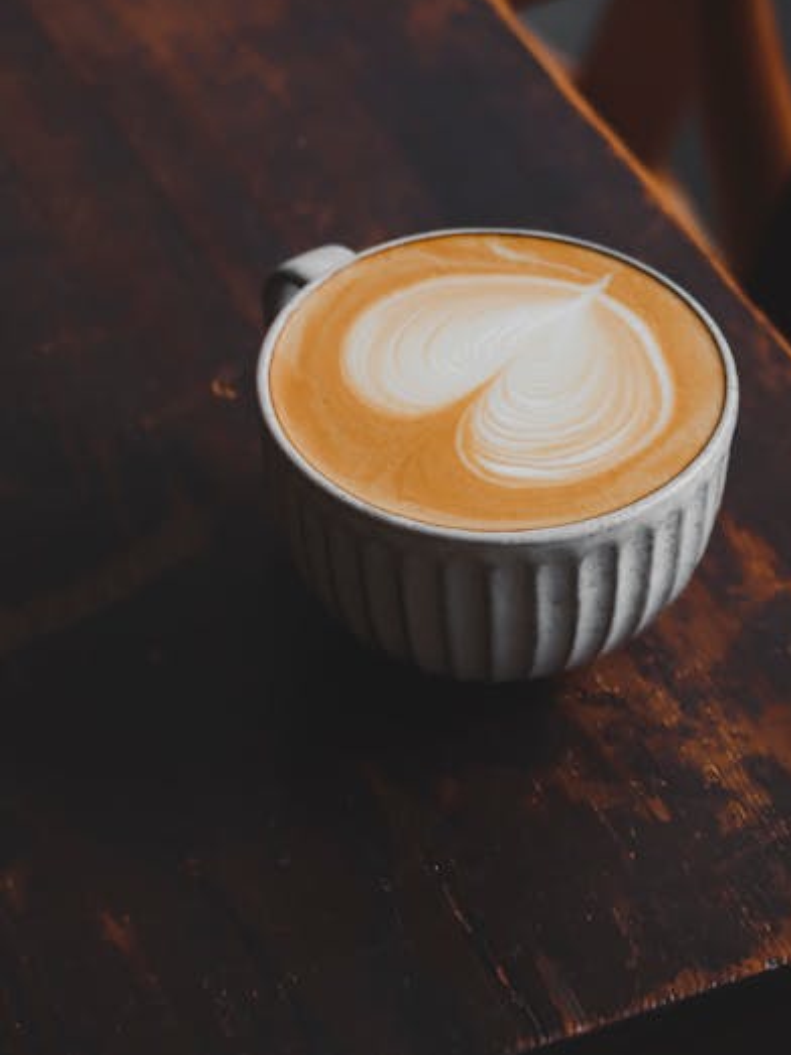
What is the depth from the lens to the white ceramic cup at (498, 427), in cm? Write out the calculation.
Opposite edges: (261, 418), (737, 418)
True span across the line of sight ≈ 9.9 cm
Apparent span = 737 − 261 = 476 px
Focal length ≈ 3930 px
Depth = focal length × true span / apparent span = 3930 × 9.9 / 476 = 81.7 cm
